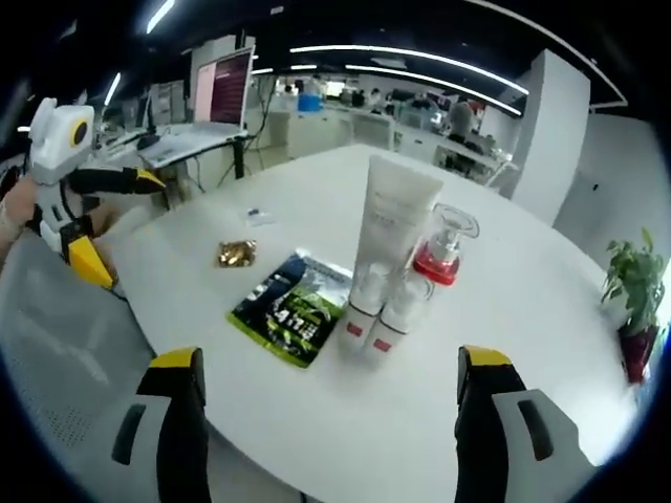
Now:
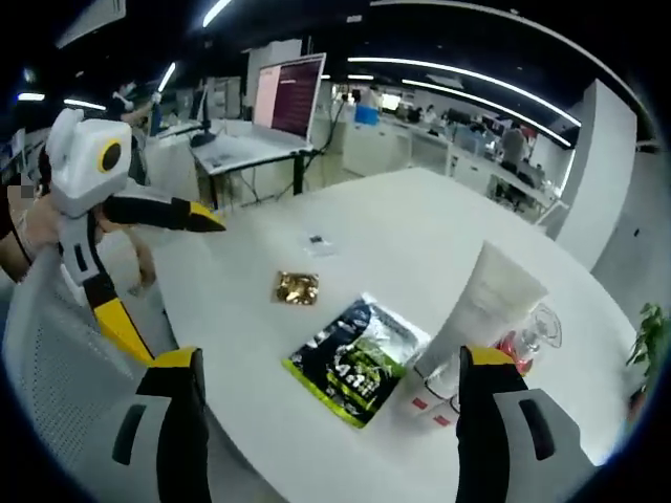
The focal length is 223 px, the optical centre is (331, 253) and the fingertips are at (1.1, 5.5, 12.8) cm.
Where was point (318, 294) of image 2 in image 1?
[256, 256]
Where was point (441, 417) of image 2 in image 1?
[380, 341]
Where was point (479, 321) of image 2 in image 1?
[383, 228]
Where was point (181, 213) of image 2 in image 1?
[130, 178]
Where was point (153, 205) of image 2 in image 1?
[108, 175]
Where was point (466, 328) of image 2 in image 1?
[377, 243]
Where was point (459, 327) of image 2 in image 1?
[369, 241]
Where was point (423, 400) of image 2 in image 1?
[356, 325]
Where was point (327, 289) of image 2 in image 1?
[265, 251]
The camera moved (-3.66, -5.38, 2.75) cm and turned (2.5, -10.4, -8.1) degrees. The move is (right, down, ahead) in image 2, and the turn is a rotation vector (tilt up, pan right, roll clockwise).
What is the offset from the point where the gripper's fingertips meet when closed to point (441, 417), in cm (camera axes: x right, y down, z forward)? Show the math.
Match in image 1: (380, 341)
Lens distortion: too large to triangulate
Depth ≈ 13.9 cm
Right of the camera ≈ 9.8 cm
Down from the camera ≈ 14.6 cm
From the fingertips = (right, down, depth) - fingertips = (9.8, 14.6, 13.9) - (1.1, 5.5, 12.8) = (8.7, 9.1, 1.1) cm
Would closing now pinch that exact spot? no
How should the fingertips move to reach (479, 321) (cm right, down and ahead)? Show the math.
Match in image 1: (383, 228)
Lens distortion: too large to triangulate
Depth ≈ 13.5 cm
Right of the camera ≈ 11.1 cm
Down from the camera ≈ 5.1 cm
From the fingertips = (right, down, depth) - fingertips = (11.1, 5.1, 13.5) - (1.1, 5.5, 12.8) = (10.0, -0.4, 0.7) cm
Would closing now pinch that exact spot? no
